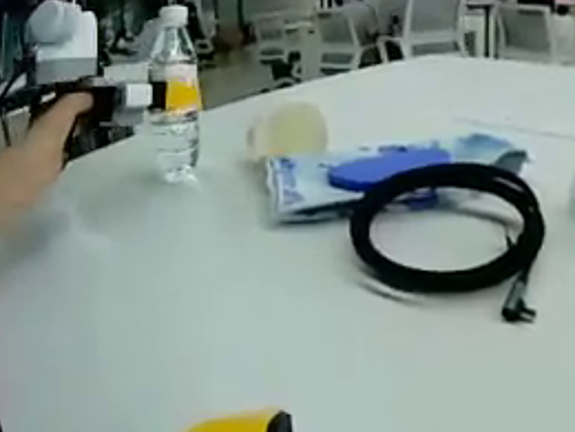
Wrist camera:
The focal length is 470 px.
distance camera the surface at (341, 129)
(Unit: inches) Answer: I'd say 23.2 in.
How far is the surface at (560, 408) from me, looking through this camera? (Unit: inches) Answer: Close to 6.1 in.
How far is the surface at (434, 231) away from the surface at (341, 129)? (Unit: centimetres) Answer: That's roughly 30.7 cm.
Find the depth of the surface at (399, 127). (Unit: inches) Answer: 22.0 in, roughly.
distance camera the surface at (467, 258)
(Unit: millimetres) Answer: Close to 272 mm.
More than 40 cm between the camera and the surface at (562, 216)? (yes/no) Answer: No
